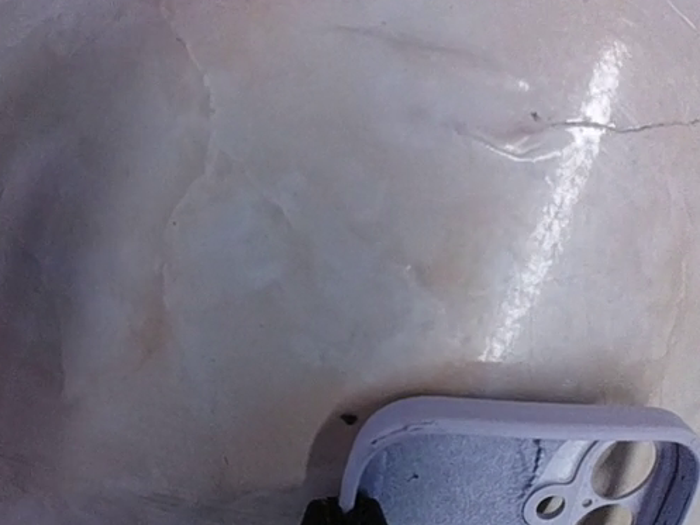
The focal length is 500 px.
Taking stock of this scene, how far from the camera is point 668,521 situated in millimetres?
93

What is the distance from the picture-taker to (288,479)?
95 mm

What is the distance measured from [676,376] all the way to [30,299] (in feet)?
0.466

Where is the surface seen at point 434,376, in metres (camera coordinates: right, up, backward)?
(0.016, -0.022, -0.092)

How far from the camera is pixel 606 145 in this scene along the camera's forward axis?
3.42 inches

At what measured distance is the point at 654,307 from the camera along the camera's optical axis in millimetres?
93

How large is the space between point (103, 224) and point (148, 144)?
0.056 feet

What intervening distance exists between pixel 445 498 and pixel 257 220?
0.219ft

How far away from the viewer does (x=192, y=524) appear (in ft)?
0.314

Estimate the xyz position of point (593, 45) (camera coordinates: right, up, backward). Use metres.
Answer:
(0.048, 0.042, -0.083)

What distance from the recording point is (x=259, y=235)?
0.086 meters

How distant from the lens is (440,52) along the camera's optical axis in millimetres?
82

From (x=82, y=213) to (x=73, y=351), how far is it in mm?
28

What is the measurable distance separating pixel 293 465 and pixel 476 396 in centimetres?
3.9

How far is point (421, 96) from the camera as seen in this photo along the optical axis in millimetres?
84

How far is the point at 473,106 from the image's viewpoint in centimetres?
8.4

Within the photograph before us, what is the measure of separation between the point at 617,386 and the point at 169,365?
93mm

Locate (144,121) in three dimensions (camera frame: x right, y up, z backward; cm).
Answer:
(-3.6, 2.5, -8.1)
